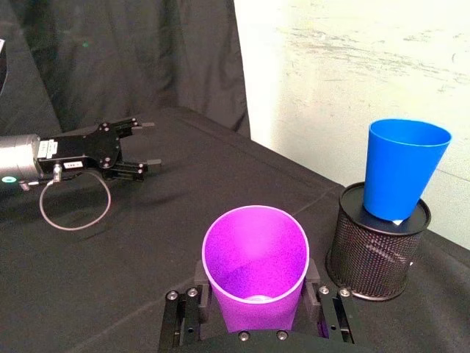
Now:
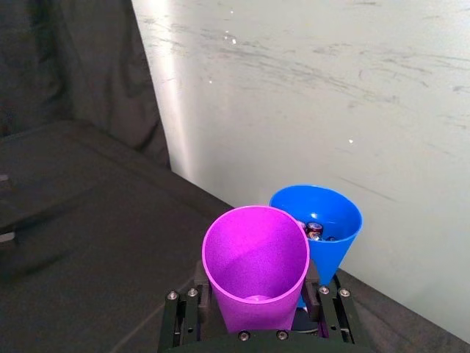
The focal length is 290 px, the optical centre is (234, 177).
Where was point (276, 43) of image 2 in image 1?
[365, 35]
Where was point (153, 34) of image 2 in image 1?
[248, 36]
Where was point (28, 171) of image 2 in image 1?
[148, 140]
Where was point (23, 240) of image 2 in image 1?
[150, 184]
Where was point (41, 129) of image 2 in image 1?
[154, 112]
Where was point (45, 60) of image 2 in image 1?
[163, 57]
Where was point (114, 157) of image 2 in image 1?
[213, 134]
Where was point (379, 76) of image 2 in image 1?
out of view
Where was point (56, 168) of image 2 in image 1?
[168, 139]
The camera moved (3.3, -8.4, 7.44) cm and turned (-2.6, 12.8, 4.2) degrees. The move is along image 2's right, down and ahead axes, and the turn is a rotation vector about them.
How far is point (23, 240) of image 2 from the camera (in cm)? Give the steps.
Same point in image 1: (150, 184)
Lens distortion: small
Corrected for the turn = (150, 184) rotated by (2.6, -12.8, -4.2) degrees = (74, 180)
Disparity in y = 180 − 240 = -60 px
Pixels from centre = 180 − 177 = 3 px
Depth = (focal length × move down − pixels from centre × move ahead) / disparity = (290 × (-8.4) − 3 × 7.44) / (-60) = (-2436 − 22.32) / (-60) = -2458.32 / (-60) = 41.0 cm
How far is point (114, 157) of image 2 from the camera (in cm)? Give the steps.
Same point in image 1: (213, 134)
Lens distortion: small
Corrected for the turn = (213, 134) rotated by (2.6, -12.8, -4.2) degrees = (141, 122)
Disparity in y = 122 − 157 = -35 px
Pixels from centre = 122 − 177 = -55 px
Depth = (focal length × move down − pixels from centre × move ahead) / disparity = (290 × (-8.4) − (-55) × 7.44) / (-35) = (-2436 − (-409.2)) / (-35) = -2026.8 / (-35) = 57.9 cm
